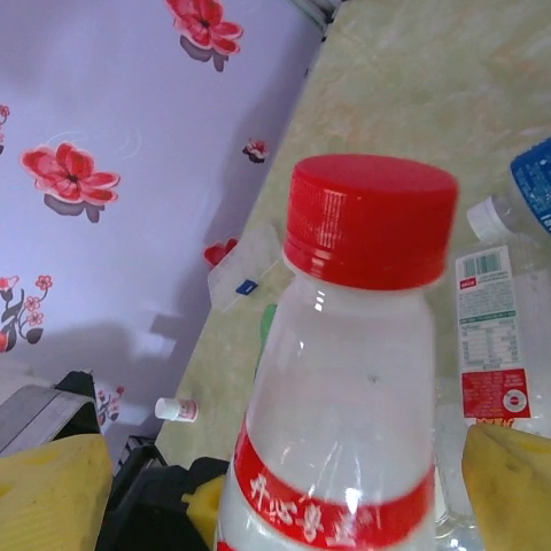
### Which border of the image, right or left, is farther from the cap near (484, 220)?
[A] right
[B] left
[B]

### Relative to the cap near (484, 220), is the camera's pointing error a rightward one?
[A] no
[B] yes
[A]

